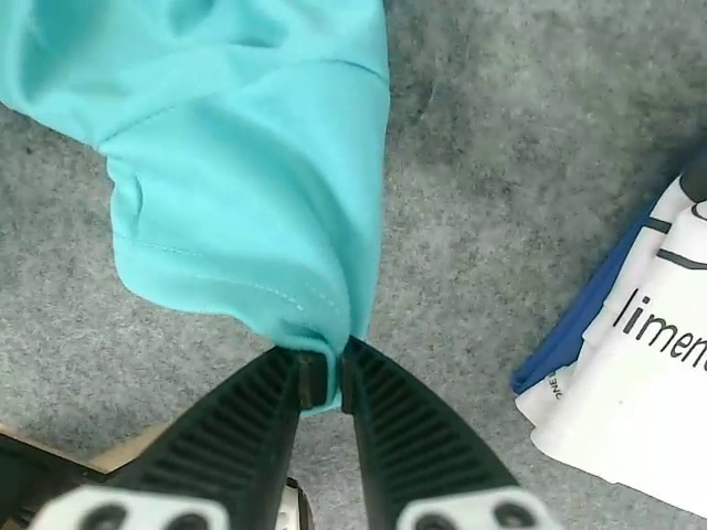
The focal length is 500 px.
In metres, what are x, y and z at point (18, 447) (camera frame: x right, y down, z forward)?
(-0.184, 0.097, 0.263)

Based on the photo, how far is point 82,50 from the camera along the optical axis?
0.162m

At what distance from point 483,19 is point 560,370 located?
0.159 m

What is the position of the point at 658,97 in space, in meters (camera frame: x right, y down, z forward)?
(0.125, -0.072, 0.212)

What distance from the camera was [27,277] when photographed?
232 mm

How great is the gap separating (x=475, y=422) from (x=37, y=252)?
23.2 centimetres

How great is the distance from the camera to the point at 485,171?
222 mm

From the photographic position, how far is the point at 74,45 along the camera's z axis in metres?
0.162

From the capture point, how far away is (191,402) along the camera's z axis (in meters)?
0.254

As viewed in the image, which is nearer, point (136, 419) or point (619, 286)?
point (619, 286)

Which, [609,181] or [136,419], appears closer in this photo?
[609,181]

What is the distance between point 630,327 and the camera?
209 mm

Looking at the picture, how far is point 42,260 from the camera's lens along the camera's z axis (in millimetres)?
229

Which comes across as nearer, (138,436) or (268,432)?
(268,432)

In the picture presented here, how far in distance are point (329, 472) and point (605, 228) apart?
7.41 inches

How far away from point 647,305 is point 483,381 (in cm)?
8.8

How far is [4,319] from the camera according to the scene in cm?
23.9

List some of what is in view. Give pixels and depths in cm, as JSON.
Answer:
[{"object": "folded white shirt", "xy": [652, 410], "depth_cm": 22.7}]
